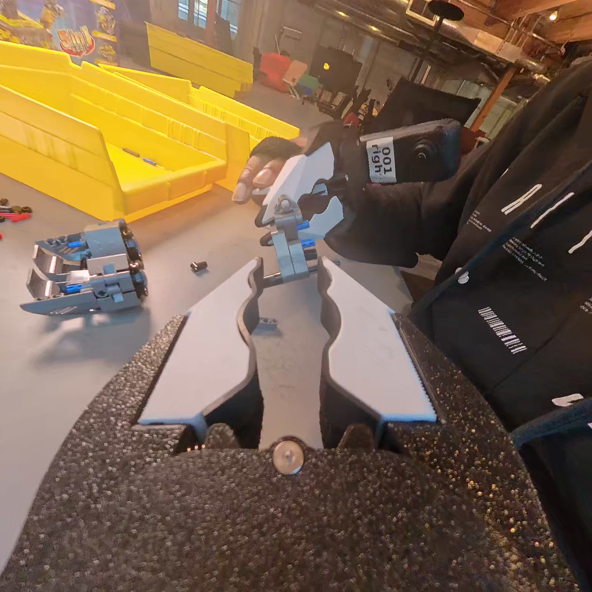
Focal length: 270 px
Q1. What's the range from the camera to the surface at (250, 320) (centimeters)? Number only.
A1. 10

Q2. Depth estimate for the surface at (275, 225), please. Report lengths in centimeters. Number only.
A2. 16

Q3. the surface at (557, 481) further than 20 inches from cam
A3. no

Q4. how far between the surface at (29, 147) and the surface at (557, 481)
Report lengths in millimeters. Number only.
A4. 494

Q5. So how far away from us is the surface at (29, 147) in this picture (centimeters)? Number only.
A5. 26

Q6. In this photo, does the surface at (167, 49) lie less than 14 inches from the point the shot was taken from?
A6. no

